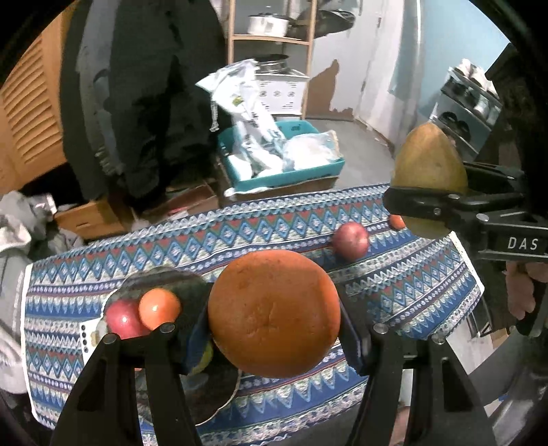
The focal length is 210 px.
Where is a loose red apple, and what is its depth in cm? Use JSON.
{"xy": [350, 240], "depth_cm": 34.6}
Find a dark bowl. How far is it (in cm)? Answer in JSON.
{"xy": [178, 284], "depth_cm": 28.7}
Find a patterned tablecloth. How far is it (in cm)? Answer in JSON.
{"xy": [239, 240], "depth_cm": 36.1}
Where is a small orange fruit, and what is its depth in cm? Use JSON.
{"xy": [397, 222], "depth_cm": 42.9}
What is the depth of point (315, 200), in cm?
43.8
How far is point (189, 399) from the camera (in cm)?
20.1
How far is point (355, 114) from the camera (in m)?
1.649
